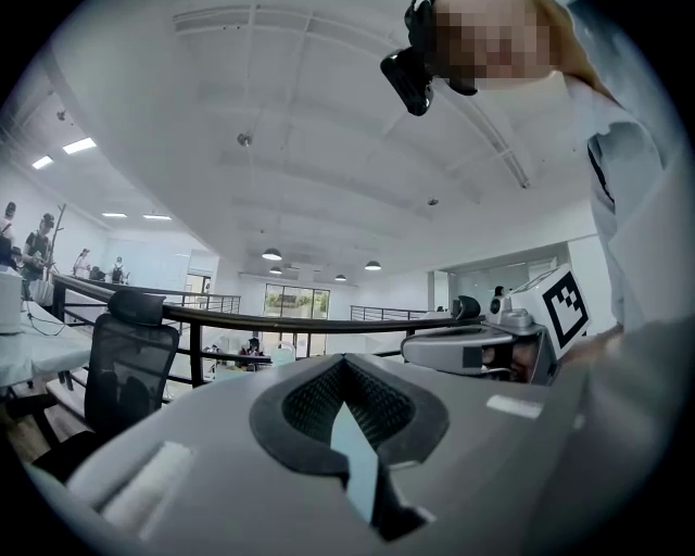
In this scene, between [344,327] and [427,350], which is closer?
[427,350]

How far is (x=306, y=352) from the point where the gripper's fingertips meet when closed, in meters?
8.925

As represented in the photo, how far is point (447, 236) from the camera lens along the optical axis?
4159 millimetres

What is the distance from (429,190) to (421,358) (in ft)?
13.747

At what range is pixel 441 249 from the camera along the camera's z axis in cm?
435.9

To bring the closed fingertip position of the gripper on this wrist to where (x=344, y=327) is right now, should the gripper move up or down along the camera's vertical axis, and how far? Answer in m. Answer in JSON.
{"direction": "down", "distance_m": 0.257}

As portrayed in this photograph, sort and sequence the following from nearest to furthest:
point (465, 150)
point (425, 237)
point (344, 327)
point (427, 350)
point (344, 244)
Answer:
point (427, 350), point (344, 327), point (465, 150), point (425, 237), point (344, 244)

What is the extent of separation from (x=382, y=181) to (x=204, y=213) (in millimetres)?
3798

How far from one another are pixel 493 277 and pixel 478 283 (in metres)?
0.563

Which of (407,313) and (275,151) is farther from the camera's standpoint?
(407,313)

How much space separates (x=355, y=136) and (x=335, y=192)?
62.38 inches

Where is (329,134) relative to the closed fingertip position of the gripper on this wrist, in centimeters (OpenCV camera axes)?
(-24.3, -236.2, 205.6)

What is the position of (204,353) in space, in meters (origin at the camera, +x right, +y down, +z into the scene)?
(-0.752, 0.419, 0.679)

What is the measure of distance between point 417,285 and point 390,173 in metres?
3.594

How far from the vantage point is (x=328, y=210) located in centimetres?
434.9

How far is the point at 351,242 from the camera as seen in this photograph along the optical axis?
609.1 cm

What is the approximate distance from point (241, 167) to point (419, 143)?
3447 millimetres

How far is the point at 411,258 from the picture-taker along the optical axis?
5.297 m

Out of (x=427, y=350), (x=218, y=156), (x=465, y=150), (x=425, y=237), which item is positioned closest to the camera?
(x=427, y=350)

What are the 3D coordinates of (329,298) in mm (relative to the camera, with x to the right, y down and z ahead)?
(-672, 1014, 7503)

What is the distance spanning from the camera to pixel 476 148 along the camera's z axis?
6.180 feet

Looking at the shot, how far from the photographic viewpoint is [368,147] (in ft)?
7.815

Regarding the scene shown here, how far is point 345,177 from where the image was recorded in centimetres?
319.3

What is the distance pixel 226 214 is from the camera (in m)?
3.656

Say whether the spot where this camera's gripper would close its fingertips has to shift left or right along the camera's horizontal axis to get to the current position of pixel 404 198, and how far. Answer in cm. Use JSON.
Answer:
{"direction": "right", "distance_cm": 147.9}

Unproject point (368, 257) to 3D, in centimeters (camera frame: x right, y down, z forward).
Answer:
(103.8, -77.6, 686.6)

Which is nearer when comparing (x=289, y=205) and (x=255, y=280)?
(x=289, y=205)
